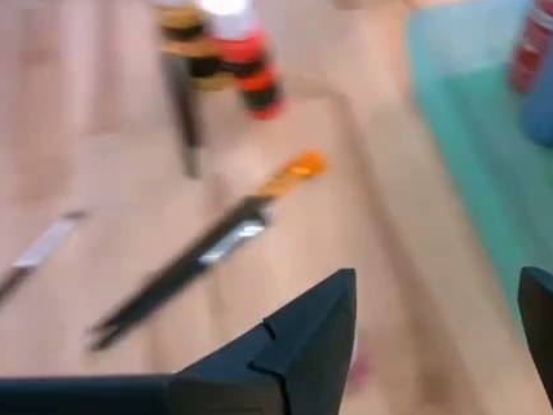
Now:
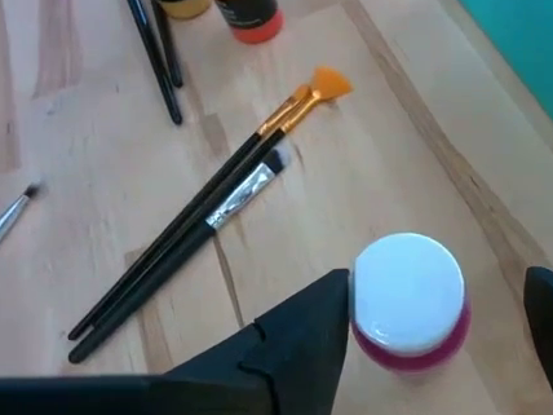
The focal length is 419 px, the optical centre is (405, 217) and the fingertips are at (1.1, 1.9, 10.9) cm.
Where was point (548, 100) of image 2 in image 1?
[468, 202]
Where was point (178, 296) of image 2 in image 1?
[175, 311]
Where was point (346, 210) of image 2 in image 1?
[307, 265]
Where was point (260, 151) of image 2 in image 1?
[251, 210]
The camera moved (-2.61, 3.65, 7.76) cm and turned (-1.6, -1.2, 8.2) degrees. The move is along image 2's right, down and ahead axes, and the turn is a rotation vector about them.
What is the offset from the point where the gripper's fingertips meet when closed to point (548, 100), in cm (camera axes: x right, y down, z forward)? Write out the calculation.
In image 1: (468, 202)
Lens distortion: small
Without the rotation = (468, 202) rotated by (1.6, 1.2, -8.2) degrees = (473, 181)
Parallax in y = 181 - 100 = 81 px
Pixels from centre = 181 - 217 = -36 px
Depth = (focal length * move down - pixels from centre * move ahead) / parallax = (419 * 3.65 - (-36) * 7.76) / 81 = (1529.35 - (-279.36)) / 81 = 1808.71 / 81 = 22.3 cm
Right of the camera = (x - centre x) * depth / focal length = (548 - 405) * 22.3 / 419 = 7.6 cm
Down from the camera = (y - centre y) * depth / focal length = (100 - 217) * 22.3 / 419 = -6.2 cm
From the fingertips = (right, down, depth) - fingertips = (7.6, -6.2, 22.3) - (1.1, 1.9, 10.9) = (6.5, -8.1, 11.4) cm
If I closed now, would that point be between the fingertips? no
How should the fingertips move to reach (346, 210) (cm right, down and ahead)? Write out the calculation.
In image 1: (307, 265)
Lens distortion: small
Without the rotation = (307, 265) rotated by (1.6, 1.2, -8.2) degrees = (323, 266)
Parallax in y = 266 - 210 = 56 px
Pixels from centre = 266 - 217 = 49 px
Depth = (focal length * move down - pixels from centre * move ahead) / parallax = (419 * 3.65 - 49 * 7.76) / 56 = (1529.35 - 380.24) / 56 = 1149.11 / 56 = 20.5 cm
Right of the camera = (x - centre x) * depth / focal length = (346 - 405) * 20.5 / 419 = -2.9 cm
Down from the camera = (y - centre y) * depth / focal length = (210 - 217) * 20.5 / 419 = -0.3 cm
From the fingertips = (right, down, depth) - fingertips = (-2.9, -0.3, 20.5) - (1.1, 1.9, 10.9) = (-4.0, -2.2, 9.6) cm
If I closed now, would that point be between the fingertips? no
